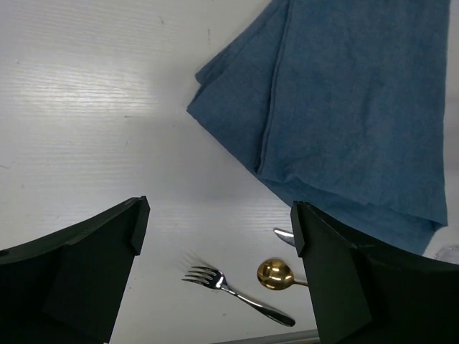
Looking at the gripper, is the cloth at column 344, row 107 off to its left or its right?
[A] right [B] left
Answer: A
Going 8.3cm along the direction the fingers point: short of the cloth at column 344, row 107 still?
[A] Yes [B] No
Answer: A
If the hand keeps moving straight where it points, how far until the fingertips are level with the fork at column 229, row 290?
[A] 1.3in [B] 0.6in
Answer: A
